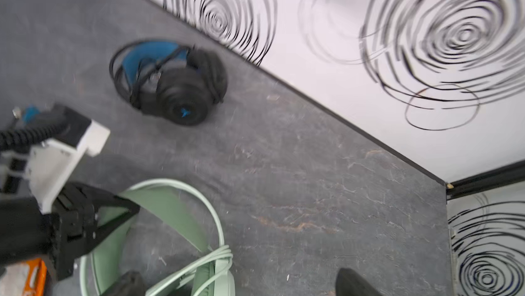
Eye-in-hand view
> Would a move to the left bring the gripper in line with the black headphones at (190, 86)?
Yep.
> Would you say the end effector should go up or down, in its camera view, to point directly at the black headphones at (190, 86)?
Go up to aim at the black headphones at (190, 86).
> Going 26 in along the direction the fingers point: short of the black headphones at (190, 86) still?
Nope.
